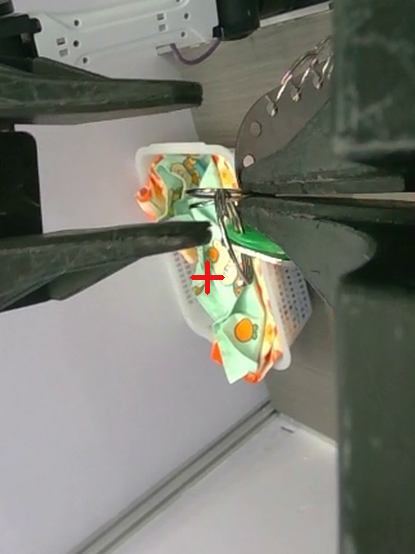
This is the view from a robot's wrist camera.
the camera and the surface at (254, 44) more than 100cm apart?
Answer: No
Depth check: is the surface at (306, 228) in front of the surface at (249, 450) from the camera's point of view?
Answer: Yes
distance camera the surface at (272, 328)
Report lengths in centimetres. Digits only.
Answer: 83.3
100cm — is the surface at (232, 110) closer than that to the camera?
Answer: Yes
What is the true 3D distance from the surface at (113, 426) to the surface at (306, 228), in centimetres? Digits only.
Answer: 92.6
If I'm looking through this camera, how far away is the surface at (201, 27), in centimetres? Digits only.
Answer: 53.2
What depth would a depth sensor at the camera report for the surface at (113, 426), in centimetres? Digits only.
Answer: 97.0
